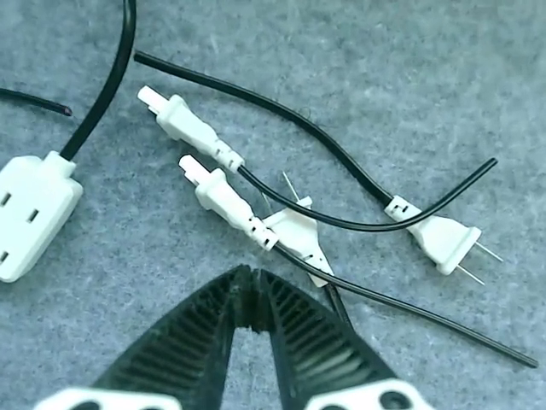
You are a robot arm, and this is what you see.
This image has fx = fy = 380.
- I'd like the distance from the camera to pixel (43, 339). In centimeters, please.
- The camera is 18 centimeters from pixel (43, 339).
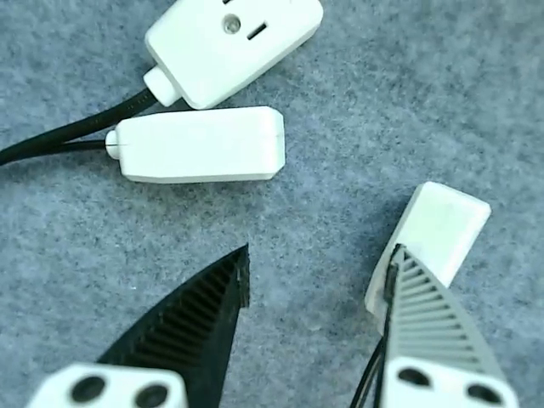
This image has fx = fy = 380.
- I'd like the distance from the camera to pixel (354, 105). In centimeters, please.
- The camera is 14 centimeters from pixel (354, 105).
